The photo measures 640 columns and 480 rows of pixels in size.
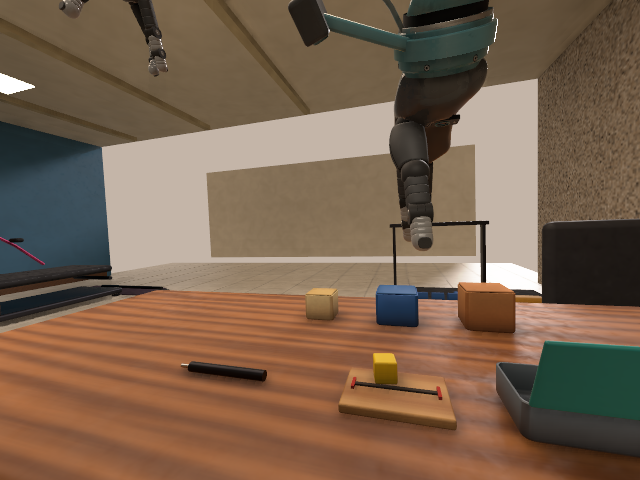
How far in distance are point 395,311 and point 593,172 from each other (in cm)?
361.5

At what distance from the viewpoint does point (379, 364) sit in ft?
1.197

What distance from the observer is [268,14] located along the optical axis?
8.498ft

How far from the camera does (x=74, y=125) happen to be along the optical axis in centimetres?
502.8

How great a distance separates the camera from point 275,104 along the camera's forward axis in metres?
4.482

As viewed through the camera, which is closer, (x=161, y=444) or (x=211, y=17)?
(x=161, y=444)

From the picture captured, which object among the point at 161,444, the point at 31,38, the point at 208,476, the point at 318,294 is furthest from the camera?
the point at 31,38

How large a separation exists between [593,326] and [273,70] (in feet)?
12.349

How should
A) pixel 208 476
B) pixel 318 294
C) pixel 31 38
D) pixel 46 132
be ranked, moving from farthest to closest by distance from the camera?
pixel 46 132 > pixel 31 38 > pixel 318 294 > pixel 208 476

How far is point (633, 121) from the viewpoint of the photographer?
2373 millimetres

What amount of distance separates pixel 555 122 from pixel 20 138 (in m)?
8.512

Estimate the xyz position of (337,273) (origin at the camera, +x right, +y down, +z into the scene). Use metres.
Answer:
(0.354, 0.678, 5.602)

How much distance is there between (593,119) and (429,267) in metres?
3.596

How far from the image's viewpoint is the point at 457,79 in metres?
0.191

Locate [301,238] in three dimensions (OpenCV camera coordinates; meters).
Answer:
(-0.597, -0.048, 8.936)

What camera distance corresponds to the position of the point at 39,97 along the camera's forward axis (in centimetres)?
397.1

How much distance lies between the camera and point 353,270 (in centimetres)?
589.8

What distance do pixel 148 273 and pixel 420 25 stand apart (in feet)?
25.221

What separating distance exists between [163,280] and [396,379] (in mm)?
6148

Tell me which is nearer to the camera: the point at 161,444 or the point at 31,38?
the point at 161,444

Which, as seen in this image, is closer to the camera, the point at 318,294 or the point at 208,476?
the point at 208,476

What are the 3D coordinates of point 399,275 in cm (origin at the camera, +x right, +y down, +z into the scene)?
(147.4, 65.8, 513.5)

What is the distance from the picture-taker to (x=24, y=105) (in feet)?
13.281
